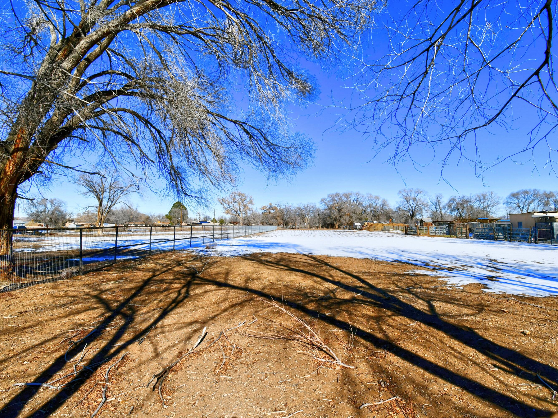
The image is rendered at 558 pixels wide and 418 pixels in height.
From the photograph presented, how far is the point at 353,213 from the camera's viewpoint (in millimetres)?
78416

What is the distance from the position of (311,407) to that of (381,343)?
60.8 inches

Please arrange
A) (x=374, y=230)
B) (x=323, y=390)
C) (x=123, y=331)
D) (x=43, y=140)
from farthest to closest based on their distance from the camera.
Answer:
(x=374, y=230)
(x=43, y=140)
(x=123, y=331)
(x=323, y=390)

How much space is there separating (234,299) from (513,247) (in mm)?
19533

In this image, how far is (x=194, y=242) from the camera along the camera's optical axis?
19.9 m

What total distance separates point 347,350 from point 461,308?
2.86 m

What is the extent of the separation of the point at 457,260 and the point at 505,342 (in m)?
8.51

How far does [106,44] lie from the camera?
259 inches

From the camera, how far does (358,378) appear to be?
3041 millimetres

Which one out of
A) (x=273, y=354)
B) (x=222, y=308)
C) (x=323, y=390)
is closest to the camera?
(x=323, y=390)

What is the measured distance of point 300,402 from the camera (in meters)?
2.76

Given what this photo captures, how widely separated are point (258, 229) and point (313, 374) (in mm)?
39438

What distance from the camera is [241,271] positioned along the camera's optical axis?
833 cm

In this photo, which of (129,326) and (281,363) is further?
(129,326)

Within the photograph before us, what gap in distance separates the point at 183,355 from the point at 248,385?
3.56 ft

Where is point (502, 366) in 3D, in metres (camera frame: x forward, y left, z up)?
(3.13, -2.72, -1.92)

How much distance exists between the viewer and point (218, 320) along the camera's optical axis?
4599 mm

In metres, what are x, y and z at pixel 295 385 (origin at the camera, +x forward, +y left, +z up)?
(2.99, -0.20, -1.97)

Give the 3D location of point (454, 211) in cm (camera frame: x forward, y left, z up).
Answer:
(7302, -4931, -72)

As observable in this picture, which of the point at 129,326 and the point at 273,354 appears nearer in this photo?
the point at 273,354

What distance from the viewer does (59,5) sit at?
17.1 feet

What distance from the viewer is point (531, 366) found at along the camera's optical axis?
311 centimetres

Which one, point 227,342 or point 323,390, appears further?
point 227,342
